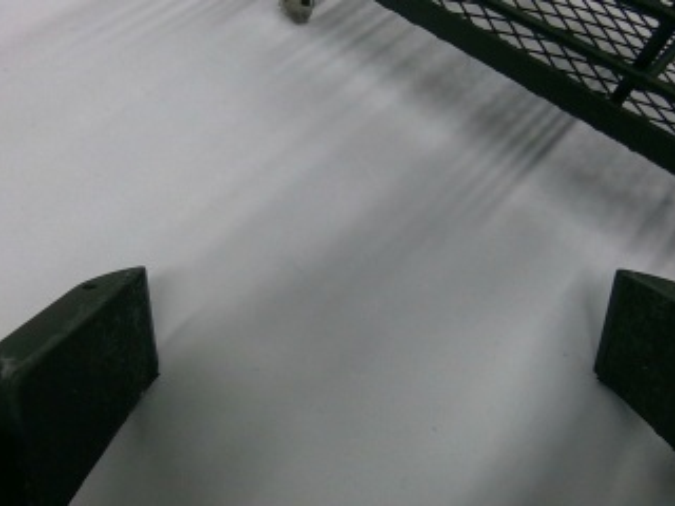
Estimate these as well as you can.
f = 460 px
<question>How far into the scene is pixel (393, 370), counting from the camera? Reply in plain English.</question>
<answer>Roughly 4.5 in.</answer>
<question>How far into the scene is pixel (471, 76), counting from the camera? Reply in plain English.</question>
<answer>Roughly 6.2 in.</answer>
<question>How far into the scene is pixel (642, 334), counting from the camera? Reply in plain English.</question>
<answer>Roughly 3.3 in.</answer>
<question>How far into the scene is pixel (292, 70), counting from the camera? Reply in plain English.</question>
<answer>Roughly 6.1 in.</answer>
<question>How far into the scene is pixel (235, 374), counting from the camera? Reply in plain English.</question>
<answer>Roughly 4.4 in.</answer>
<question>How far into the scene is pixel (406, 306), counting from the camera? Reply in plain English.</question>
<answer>Roughly 4.8 in.</answer>
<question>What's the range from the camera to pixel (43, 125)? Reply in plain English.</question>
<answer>5.6 in or so.</answer>
